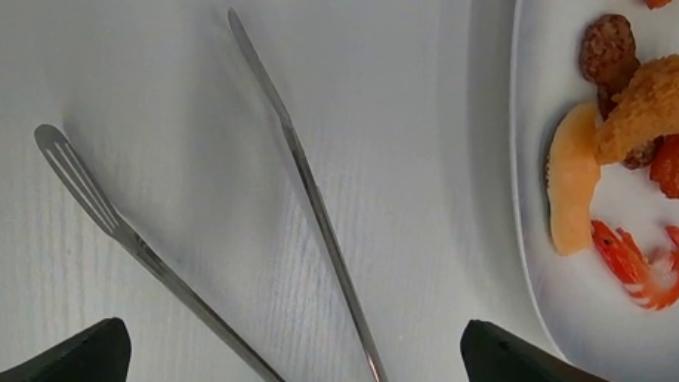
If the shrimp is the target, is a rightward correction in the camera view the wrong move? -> No
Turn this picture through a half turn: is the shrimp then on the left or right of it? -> Left
